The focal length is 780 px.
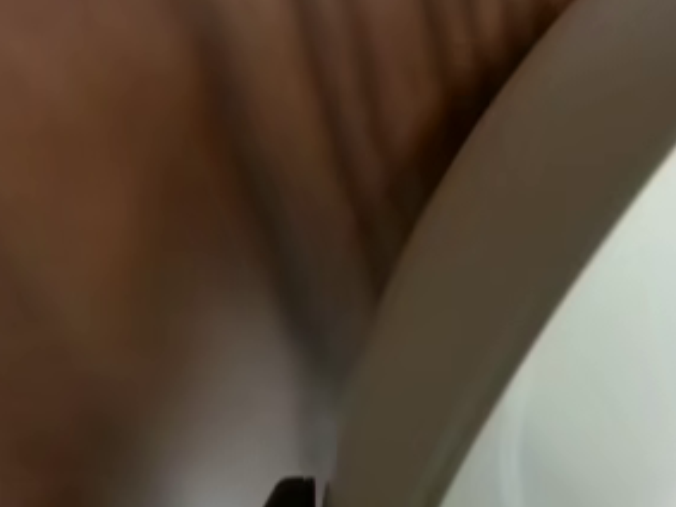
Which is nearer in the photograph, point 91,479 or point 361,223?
point 361,223

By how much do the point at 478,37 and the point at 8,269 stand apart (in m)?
0.090

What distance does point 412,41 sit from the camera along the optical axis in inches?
4.83

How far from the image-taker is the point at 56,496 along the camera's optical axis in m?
0.159

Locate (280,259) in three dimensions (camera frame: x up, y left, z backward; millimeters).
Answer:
(-1, 10, -138)

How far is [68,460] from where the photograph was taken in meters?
0.156

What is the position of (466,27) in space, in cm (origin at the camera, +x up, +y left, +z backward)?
(3.6, -2.0, -12.2)

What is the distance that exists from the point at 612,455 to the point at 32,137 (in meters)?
0.113

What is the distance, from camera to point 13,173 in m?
0.129

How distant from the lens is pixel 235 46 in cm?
12.2

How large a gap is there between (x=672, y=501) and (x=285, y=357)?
0.075 meters

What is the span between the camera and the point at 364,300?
143 millimetres

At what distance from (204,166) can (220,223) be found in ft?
0.035

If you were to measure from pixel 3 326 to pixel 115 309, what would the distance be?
21 mm

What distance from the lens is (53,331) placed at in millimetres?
143

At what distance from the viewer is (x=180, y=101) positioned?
0.411 feet

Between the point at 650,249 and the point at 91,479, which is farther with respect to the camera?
the point at 91,479

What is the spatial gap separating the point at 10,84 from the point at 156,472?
0.265ft

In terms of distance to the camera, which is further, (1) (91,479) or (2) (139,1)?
(1) (91,479)

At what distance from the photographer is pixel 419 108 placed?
0.128 m

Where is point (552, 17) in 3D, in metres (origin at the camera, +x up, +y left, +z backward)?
(0.037, -0.034, -0.122)
